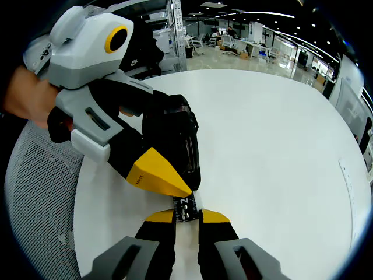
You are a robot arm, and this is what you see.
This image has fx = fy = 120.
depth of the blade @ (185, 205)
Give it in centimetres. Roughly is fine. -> 11 cm from the camera.
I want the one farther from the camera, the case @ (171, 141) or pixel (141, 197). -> Pixel (141, 197) is the more distant one.
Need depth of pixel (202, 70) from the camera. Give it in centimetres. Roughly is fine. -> 39 cm from the camera.
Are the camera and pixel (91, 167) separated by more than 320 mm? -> no
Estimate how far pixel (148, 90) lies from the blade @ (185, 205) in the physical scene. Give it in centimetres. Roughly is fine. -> approx 15 cm
